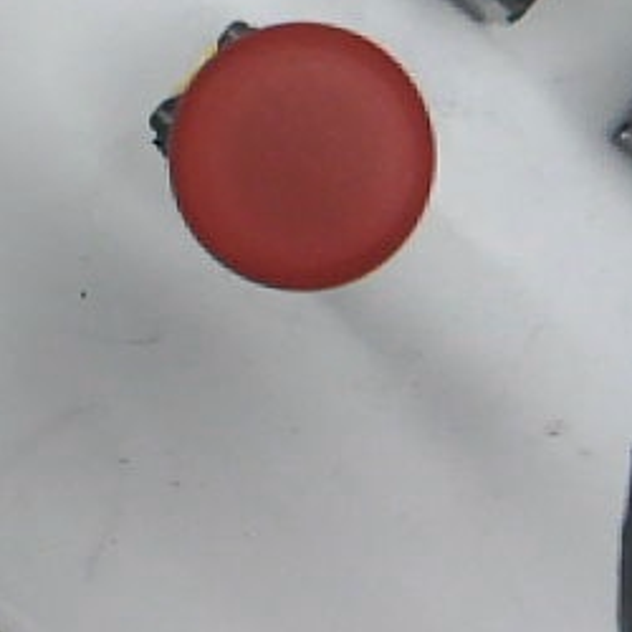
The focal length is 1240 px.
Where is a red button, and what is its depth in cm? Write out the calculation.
Pixel: (299, 147)
Endpoints: (302, 24), (302, 289)
Span in the image = 289 − 24 = 265 px
Physical span ≈ 3.7 cm
Distance from the camera = focal length × physical span ÷ span in the image = 1240 × 3.7 ÷ 265 = 17.3 cm
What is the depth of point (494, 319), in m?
0.255
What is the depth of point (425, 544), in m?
0.258
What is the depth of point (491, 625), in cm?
26.1
